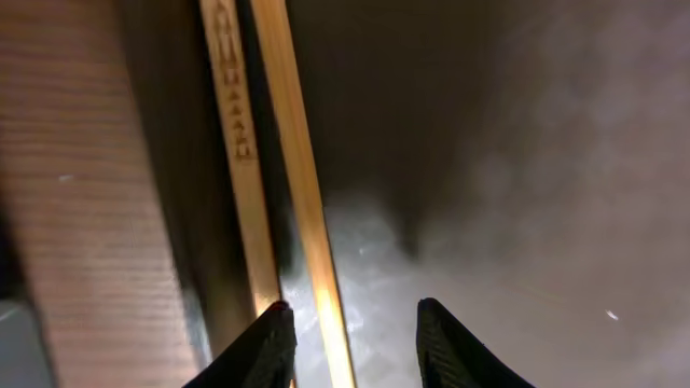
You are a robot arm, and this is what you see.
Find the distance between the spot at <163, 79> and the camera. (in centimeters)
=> ~8.7cm
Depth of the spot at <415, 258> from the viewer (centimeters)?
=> ~11.0cm
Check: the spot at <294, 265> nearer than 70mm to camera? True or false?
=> false
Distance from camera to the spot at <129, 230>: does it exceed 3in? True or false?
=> true
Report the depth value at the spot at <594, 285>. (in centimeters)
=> ~12.2cm
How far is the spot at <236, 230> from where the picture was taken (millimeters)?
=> ~101mm
